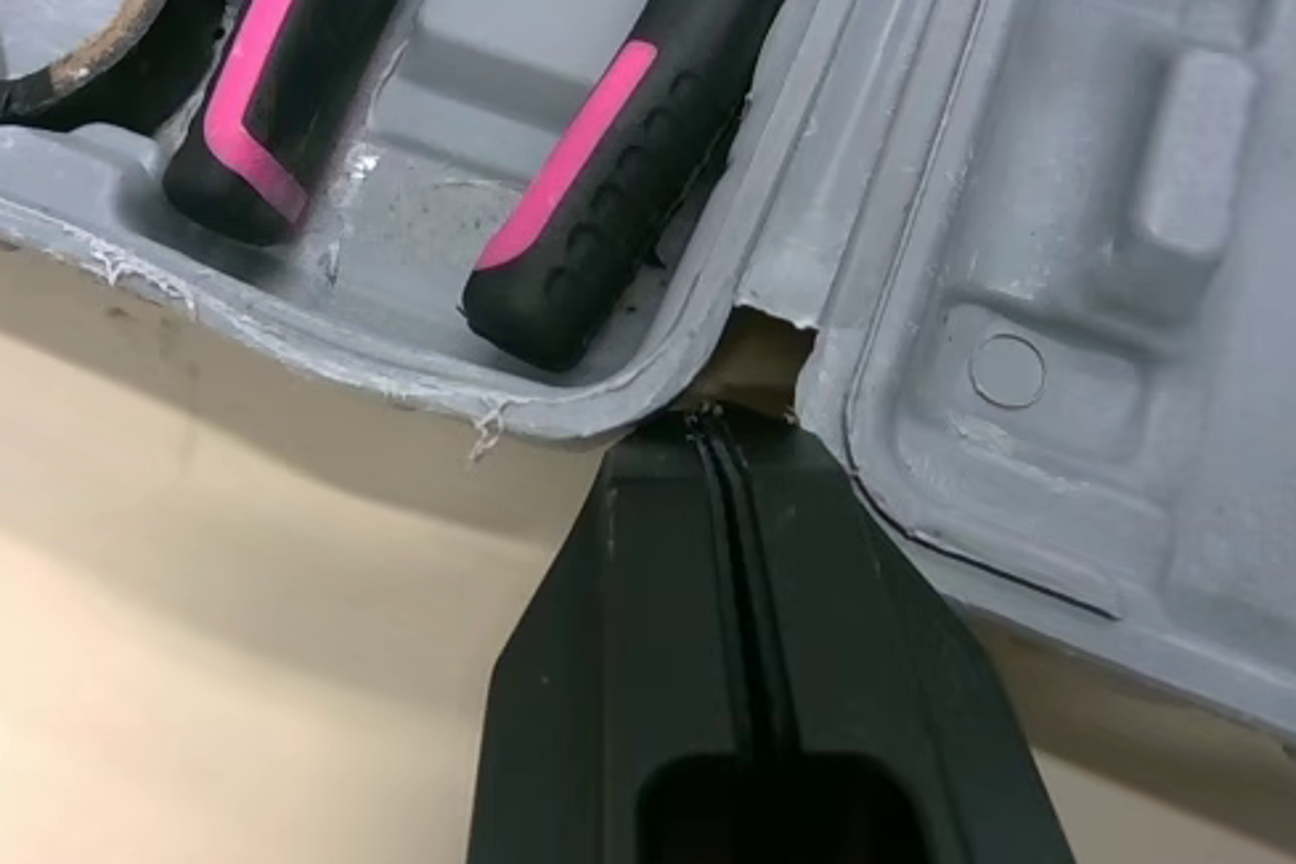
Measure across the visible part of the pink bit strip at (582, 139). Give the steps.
Physical size ≈ 2.7 cm
Edges: (495, 266), (649, 43)
Size in pixels = sqrt((649 - 495)^2 + (266 - 43)^2) = 271 px
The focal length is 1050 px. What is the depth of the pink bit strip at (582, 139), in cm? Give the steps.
Distance = focal length * physical size / size in pixels = 1050 * 2.7 / 271 = 10.5 cm
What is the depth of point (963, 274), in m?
0.102
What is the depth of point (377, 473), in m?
0.106
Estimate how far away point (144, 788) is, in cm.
9.9
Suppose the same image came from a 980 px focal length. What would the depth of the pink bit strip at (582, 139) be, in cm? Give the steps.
Distance = focal length * physical size / size in pixels = 980 * 2.7 / 271 = 9.8 cm
